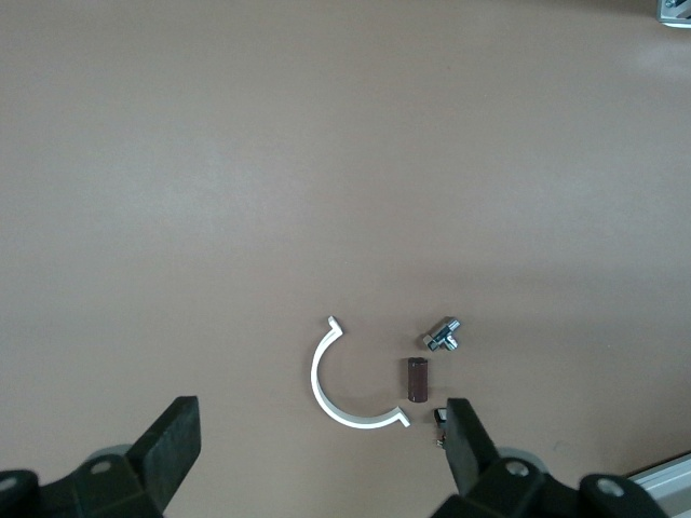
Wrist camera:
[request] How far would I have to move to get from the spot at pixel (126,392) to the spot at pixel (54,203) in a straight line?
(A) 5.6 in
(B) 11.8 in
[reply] (B) 11.8 in
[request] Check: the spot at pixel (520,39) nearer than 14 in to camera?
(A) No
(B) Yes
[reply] (A) No
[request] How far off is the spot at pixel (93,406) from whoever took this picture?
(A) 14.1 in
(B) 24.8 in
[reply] (B) 24.8 in
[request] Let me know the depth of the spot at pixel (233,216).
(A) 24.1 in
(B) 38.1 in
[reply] (A) 24.1 in
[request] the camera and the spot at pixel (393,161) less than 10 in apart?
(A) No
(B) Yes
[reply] (A) No
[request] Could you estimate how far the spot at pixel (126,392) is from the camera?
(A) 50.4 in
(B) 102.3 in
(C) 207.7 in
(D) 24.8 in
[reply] (D) 24.8 in
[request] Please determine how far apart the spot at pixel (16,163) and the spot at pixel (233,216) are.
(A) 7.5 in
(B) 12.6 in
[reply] (B) 12.6 in
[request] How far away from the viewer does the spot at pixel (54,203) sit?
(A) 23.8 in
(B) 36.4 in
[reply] (A) 23.8 in
